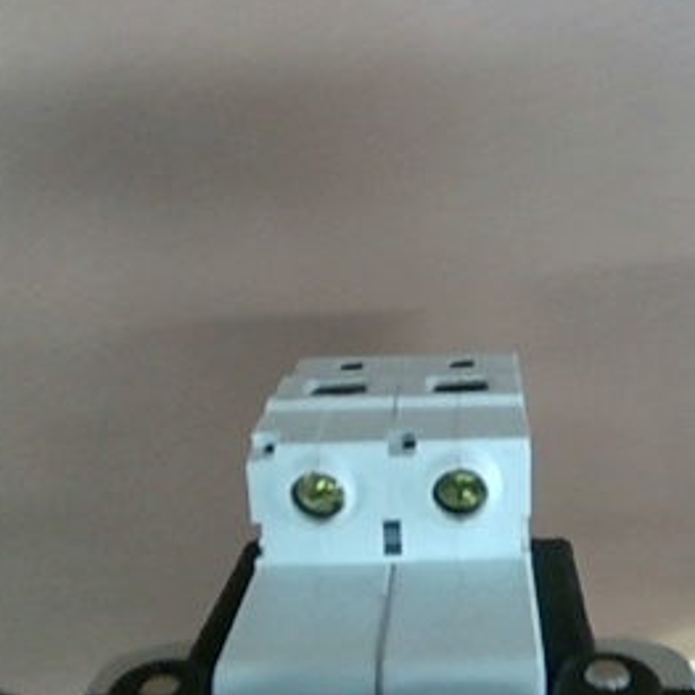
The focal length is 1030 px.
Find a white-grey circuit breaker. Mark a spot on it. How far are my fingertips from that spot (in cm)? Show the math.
Where the fingertips would meet: pixel (406, 593), depth ≈ 16.4 cm
White-grey circuit breaker: pixel (381, 659), depth ≈ 11.3 cm
Ahead = object depth − fingertip depth = 11.3 − 16.4 = -5.1 cm
Right of the fingertips ≈ 0.1 cm
Down from the fingertips ≈ -1.1 cm
Total distance = √(ahead² + right² + down²) = √((-5.1)² + 0.1² + (-1.1)²) = 5.2 cm
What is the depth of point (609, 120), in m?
0.220
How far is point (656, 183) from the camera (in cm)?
22.3
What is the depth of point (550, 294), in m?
0.228
